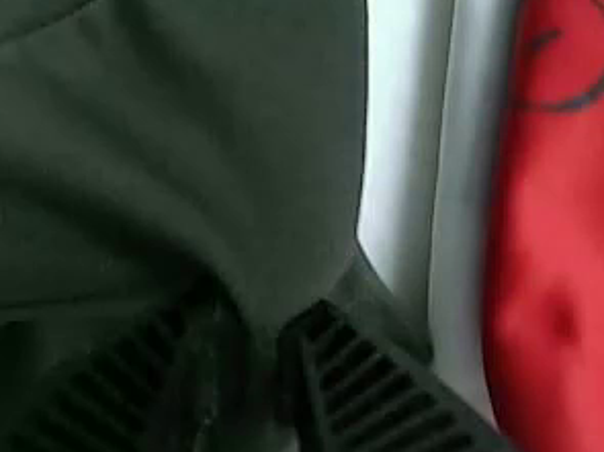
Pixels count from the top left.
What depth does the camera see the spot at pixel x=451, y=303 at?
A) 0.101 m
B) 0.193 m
B) 0.193 m
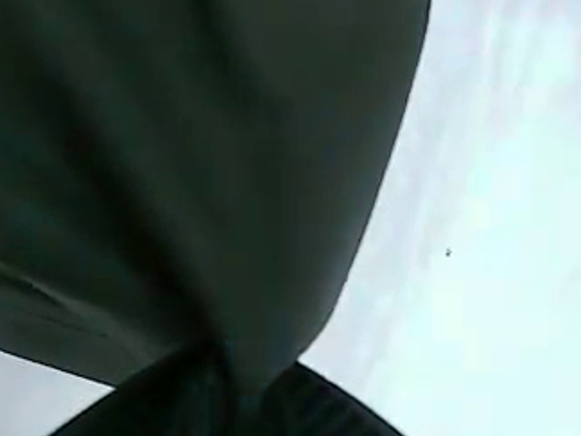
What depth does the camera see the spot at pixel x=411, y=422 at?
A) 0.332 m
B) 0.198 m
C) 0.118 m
B) 0.198 m
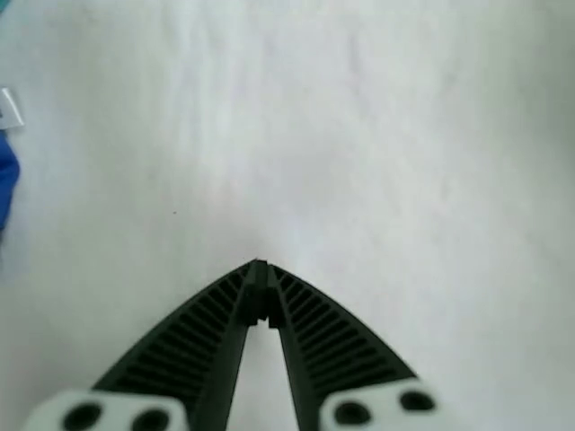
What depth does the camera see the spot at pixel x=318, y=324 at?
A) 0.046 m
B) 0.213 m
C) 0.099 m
C) 0.099 m
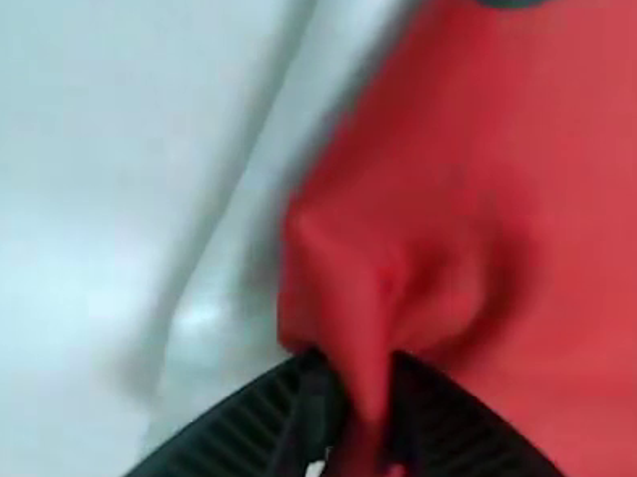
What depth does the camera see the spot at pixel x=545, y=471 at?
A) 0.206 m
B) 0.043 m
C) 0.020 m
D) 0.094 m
D) 0.094 m
